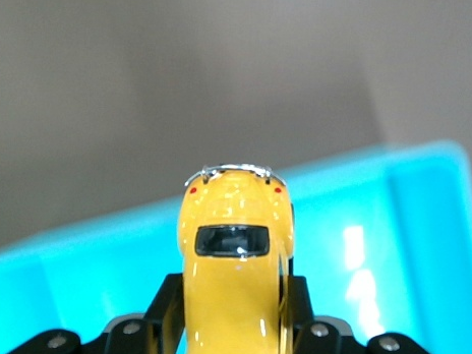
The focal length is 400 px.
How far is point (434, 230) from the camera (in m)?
0.264
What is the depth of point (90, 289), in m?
0.328
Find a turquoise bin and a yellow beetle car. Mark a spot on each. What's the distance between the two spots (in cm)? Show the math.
Turquoise bin: at (391, 257), depth ≈ 32.7 cm
Yellow beetle car: at (235, 224), depth ≈ 14.8 cm
Difference in the image plane ≈ 13.1 cm
Depth difference = 32.7 − 14.8 = 17.9 cm
Straight-line distance = √(difference in the image plane² + depth difference²) = √(13.1² + 17.9²) = 22.2 cm
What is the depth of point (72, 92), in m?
0.306
